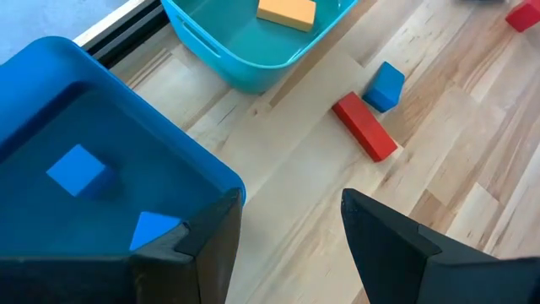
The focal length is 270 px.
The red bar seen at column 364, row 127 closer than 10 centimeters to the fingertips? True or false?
false
